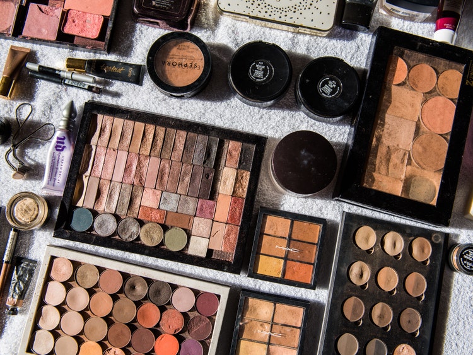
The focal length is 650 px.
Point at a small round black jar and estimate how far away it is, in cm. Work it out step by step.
Location: (327, 89)
Edge pixels: (306, 115), (347, 64)
Size in the image = sqrt((347 - 306)^2 + (115 - 64)^2) = 65 px
True size ≈ 7.1 cm
Depth = focal length * true size / size in the image = 650 * 7.1 / 65 = 71.0 cm
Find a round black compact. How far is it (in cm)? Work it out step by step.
Location: (303, 162)
Edge pixels: (275, 181), (332, 145)
Size in the image = sqrt((332 - 275)^2 + (181 - 145)^2) = 67 px
True size ≈ 7.1 cm
Depth = focal length * true size / size in the image = 650 * 7.1 / 67 = 68.9 cm
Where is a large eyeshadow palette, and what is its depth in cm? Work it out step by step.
Location: (162, 187)
Edge pixels: (69, 170), (251, 204)
Size in the image = sqrt((251 - 69)^2 + (204 - 170)^2) = 185 px
True size ≈ 20.3 cm
Depth = focal length * true size / size in the image = 650 * 20.3 / 185 = 71.3 cm
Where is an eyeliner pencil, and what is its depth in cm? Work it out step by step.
Location: (65, 81)
Edge pixels: (28, 72), (101, 91)
Size in the image = sqrt((101 - 28)^2 + (91 - 72)^2) = 75 px
True size ≈ 8.3 cm
Depth = focal length * true size / size in the image = 650 * 8.3 / 75 = 71.9 cm
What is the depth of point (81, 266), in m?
0.714
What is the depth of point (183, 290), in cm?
71.1
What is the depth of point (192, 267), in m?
0.733
